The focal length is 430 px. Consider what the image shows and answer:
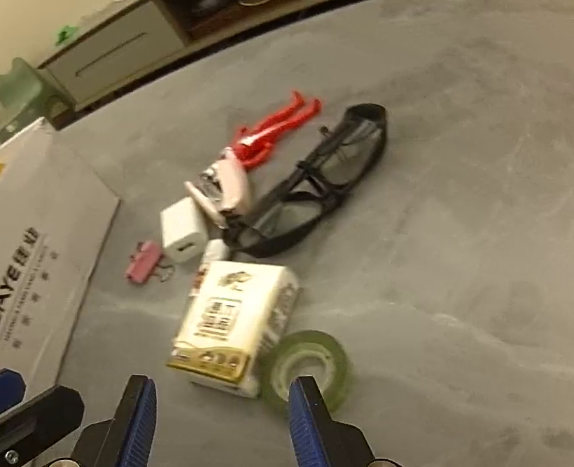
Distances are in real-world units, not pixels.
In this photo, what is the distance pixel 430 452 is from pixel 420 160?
0.190m

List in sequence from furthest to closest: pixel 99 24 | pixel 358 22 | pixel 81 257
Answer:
pixel 99 24 > pixel 358 22 > pixel 81 257

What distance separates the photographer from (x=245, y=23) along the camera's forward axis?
1.444 m

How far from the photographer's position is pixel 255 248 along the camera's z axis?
267mm

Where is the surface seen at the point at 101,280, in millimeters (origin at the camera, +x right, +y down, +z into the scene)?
(-162, 40, 353)

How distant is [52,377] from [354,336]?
0.238 meters

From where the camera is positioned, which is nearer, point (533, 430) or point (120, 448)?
point (120, 448)

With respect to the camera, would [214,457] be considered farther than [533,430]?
Yes

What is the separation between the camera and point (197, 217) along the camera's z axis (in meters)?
0.320

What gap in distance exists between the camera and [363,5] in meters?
0.489

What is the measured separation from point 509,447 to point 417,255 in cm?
11.9

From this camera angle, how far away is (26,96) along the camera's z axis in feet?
6.042

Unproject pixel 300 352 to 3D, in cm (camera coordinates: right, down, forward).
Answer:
(0.8, 6.4, 22.7)

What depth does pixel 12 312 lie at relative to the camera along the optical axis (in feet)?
0.887

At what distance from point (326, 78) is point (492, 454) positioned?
0.353 metres

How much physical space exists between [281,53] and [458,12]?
213 mm

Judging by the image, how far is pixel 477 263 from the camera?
0.733ft

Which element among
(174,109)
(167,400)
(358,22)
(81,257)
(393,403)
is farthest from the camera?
(174,109)

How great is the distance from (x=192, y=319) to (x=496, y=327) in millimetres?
170

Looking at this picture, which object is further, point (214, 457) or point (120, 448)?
point (214, 457)

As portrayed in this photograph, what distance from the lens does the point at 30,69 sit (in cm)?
180.3

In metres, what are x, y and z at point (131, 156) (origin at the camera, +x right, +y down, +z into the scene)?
(-0.179, -0.093, 0.478)

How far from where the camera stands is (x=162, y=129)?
1.598 feet
